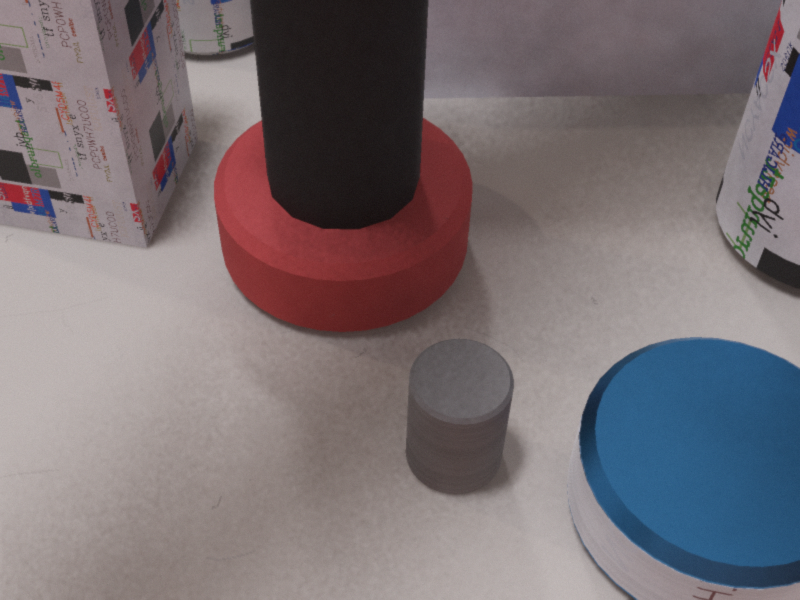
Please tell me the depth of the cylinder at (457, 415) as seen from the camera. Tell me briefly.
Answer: It's 31.8 cm away.
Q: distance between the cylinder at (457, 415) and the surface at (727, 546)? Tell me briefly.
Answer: 8.1 cm
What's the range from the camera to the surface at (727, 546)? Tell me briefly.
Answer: 30.1 cm.
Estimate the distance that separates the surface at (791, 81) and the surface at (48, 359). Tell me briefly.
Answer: Close to 26.2 cm.
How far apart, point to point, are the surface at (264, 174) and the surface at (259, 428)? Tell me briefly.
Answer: About 9.0 cm.
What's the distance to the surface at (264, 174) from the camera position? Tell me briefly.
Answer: Estimated at 39.0 cm.
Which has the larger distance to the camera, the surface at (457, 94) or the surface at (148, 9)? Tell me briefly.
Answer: The surface at (457, 94) is more distant.
